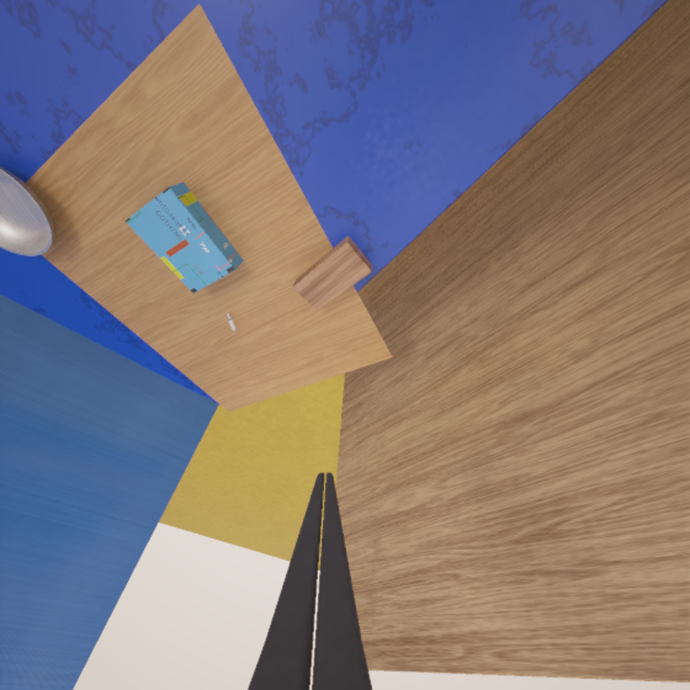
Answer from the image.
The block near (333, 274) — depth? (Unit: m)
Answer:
around 0.352 m
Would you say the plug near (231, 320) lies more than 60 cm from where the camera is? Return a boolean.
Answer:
false
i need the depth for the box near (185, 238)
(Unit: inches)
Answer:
around 12.8 in
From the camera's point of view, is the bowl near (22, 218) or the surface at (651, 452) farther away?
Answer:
the bowl near (22, 218)
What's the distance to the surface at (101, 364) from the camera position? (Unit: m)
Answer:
around 0.662 m
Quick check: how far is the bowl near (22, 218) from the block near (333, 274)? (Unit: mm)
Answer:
around 397 mm
